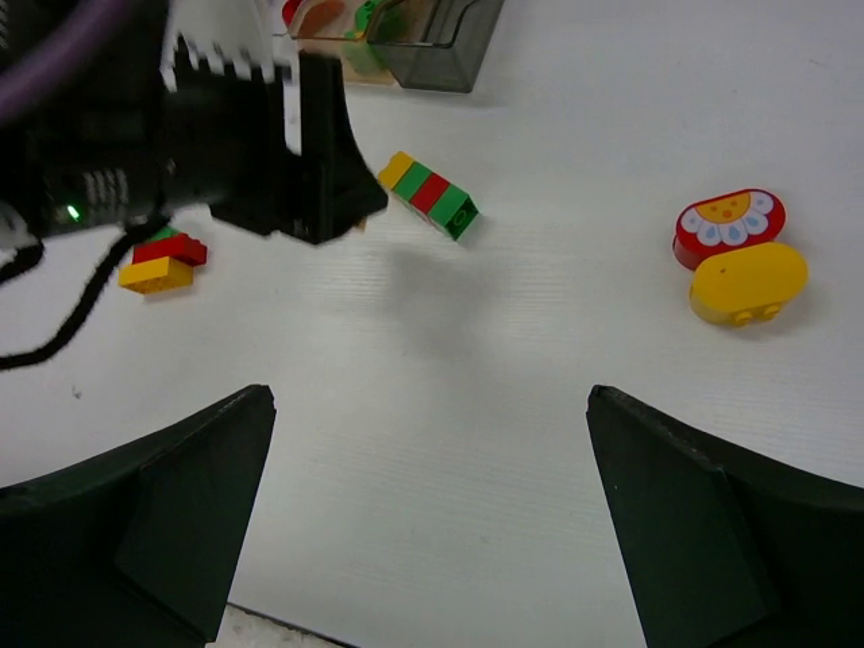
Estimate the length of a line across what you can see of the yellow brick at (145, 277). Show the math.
Actual size: about 6.9 cm
Endpoints: (119, 283), (190, 268)
Apparent size = sqrt((190 - 119)^2 + (283 - 268)^2) = 73 px
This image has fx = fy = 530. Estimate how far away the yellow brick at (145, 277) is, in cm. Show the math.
Depth = focal length * actual size / apparent size = 530 * 6.9 / 73 = 50.1 cm
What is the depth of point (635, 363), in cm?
36.2
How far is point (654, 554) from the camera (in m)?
0.104
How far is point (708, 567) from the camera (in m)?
0.083
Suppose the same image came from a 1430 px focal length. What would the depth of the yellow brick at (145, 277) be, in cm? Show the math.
Depth = focal length * actual size / apparent size = 1430 * 6.9 / 73 = 135.2 cm
